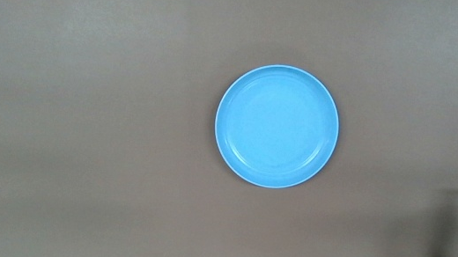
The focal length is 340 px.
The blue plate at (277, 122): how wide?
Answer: 19.8 centimeters
